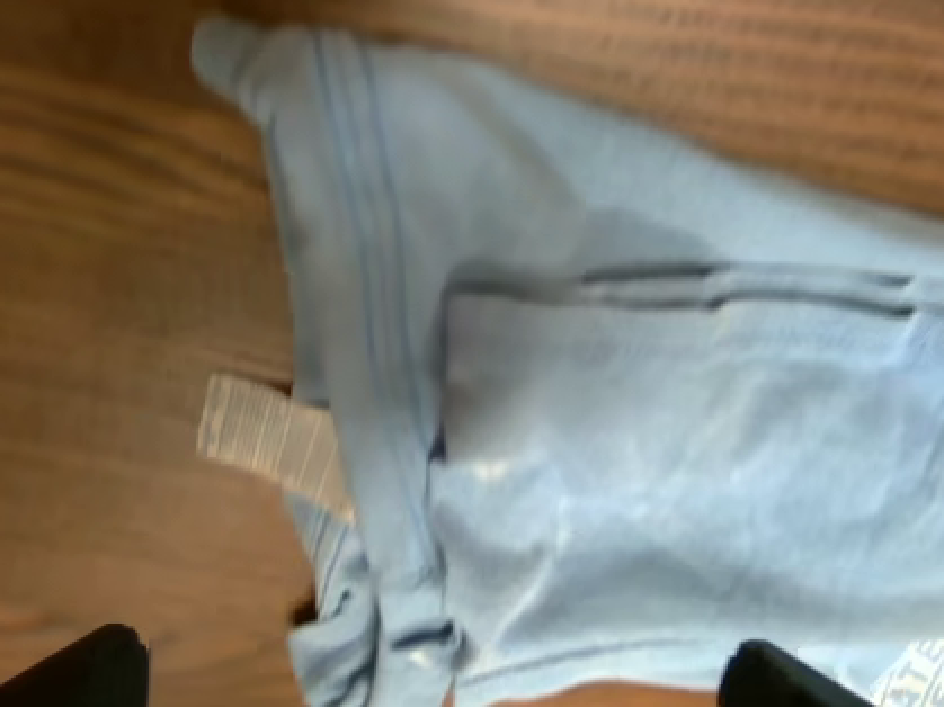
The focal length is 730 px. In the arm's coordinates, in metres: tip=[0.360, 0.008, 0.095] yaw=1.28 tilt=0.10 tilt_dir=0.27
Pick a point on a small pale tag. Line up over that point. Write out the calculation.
Small pale tag: pixel (269, 428)
Going straight down, the gripper lands at: (414, 328)
Error right in the picture ≈ -0.039 m
Error up in the picture ≈ -0.029 m
Picture right, in the arm's axes = (cos(yaw), sin(yaw)) = (cos(1.28), sin(1.28)) = (0.287, 0.958)
Picture up, in the arm's axes = (-sin(yaw), cos(yaw)) = (-0.958, 0.287)
Move = error right × picture right + error up × picture up = -0.039 × (0.287, 0.958) + (-0.029) × (-0.958, 0.287) = (0.017, -0.046) m
Goal = tip + move = (0.360, 0.008) + (0.017, -0.046) = (0.377, -0.038) m
Distance to move = √(0.017² + (-0.046)²) = 0.049 m
Lined up already (within 0.02 m)? 0.049 ≥ 0.02, so no
